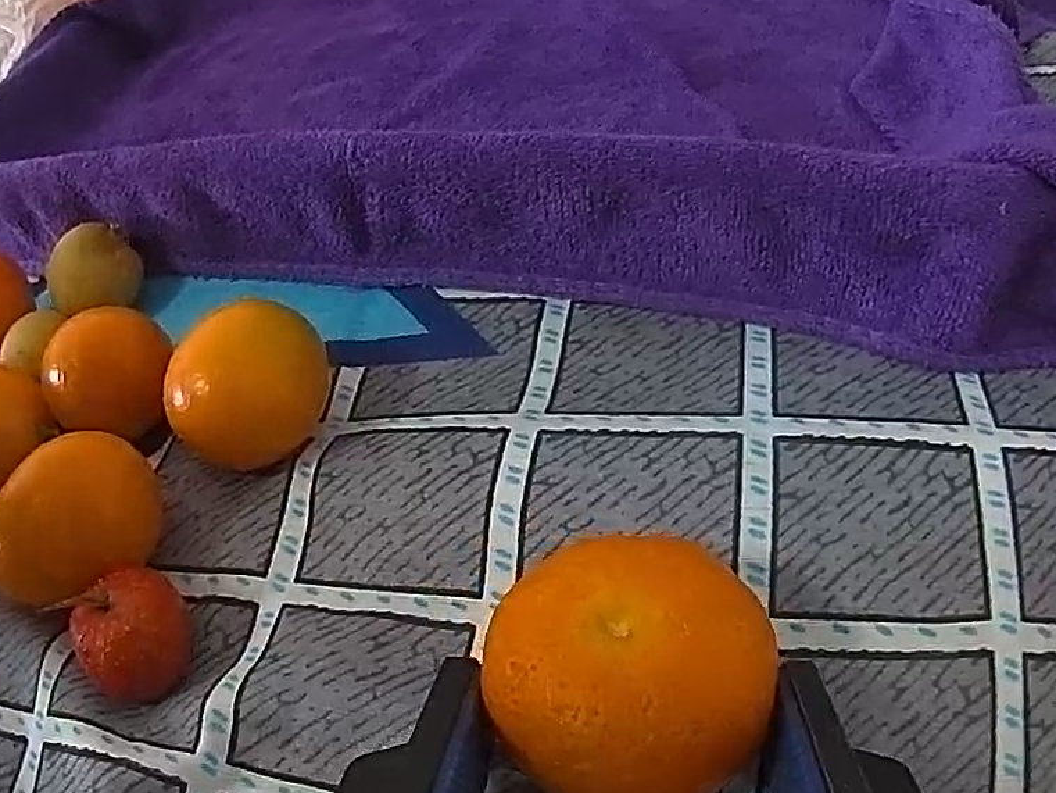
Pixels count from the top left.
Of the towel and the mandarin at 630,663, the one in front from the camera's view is the mandarin.
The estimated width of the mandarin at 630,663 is 0.038 metres.
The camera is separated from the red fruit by 0.124 metres.
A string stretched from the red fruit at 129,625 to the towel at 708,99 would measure 0.188 metres.
